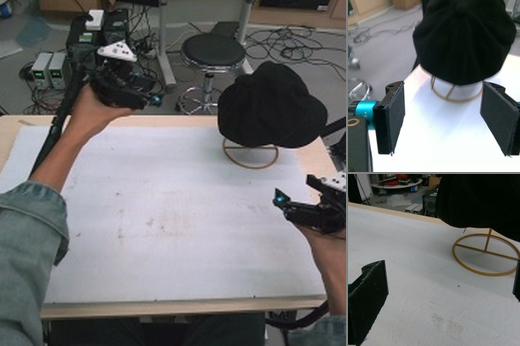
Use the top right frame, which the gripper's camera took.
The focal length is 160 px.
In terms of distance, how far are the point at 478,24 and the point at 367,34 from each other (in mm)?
2151

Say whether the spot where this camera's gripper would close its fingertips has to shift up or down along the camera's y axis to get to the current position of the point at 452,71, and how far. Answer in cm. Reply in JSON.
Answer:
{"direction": "up", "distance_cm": 3.5}

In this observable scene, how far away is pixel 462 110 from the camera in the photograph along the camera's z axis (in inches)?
15.68

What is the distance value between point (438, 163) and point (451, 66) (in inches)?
7.63

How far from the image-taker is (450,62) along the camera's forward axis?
0.30m

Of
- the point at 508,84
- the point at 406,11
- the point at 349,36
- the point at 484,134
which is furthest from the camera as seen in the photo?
the point at 406,11

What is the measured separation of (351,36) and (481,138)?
2.26m

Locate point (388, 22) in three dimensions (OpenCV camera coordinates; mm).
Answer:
(-695, -969, 2343)

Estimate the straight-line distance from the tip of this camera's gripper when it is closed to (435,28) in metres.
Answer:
0.22

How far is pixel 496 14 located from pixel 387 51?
1643 mm

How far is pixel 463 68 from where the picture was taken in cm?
29.8

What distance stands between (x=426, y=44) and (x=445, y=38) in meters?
0.04

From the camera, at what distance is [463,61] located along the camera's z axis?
292 mm

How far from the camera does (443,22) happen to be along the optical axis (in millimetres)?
285

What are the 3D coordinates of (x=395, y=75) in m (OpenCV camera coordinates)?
(-0.362, -0.098, 1.458)

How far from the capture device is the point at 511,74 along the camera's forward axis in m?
0.49

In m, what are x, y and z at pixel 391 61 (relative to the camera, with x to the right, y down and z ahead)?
(-0.451, -0.261, 1.630)

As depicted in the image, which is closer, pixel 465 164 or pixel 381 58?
pixel 465 164

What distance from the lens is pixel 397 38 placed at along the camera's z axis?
1.98 m

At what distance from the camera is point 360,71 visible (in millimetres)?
1531

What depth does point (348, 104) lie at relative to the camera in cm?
114.2

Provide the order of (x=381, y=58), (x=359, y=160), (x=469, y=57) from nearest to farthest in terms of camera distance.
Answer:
(x=359, y=160) → (x=469, y=57) → (x=381, y=58)

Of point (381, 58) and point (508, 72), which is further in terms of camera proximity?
point (381, 58)

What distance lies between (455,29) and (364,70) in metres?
1.47

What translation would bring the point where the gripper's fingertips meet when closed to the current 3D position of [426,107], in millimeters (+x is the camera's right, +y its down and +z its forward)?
(-25, 50, 294)

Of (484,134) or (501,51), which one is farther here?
(484,134)

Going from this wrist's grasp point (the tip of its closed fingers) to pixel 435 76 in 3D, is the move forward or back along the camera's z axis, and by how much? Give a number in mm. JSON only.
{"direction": "forward", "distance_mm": 211}
